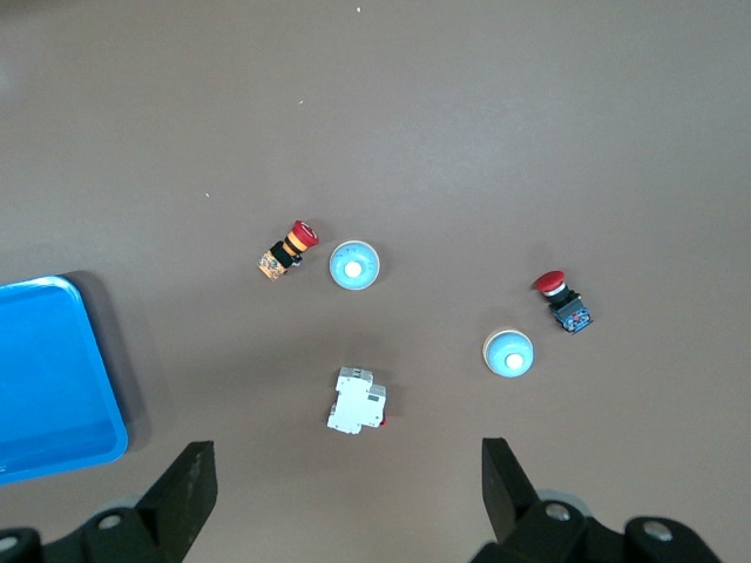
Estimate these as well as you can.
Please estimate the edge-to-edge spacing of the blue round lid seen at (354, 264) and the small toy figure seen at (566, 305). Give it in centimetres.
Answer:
20 centimetres.
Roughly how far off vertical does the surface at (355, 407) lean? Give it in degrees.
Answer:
89°.
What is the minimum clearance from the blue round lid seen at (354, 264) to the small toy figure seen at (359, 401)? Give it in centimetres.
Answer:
11 centimetres.
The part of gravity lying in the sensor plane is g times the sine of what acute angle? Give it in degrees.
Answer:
10°.
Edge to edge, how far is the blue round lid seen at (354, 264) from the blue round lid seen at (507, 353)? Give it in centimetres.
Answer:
17 centimetres.
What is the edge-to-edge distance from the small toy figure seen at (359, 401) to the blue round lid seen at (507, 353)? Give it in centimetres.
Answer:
13 centimetres.
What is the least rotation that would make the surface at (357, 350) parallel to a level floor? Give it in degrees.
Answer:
0°.
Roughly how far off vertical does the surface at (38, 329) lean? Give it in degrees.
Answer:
89°.
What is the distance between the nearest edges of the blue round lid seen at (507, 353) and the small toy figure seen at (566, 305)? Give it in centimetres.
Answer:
4 centimetres.
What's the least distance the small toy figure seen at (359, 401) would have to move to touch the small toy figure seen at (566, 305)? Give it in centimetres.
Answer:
23 centimetres.
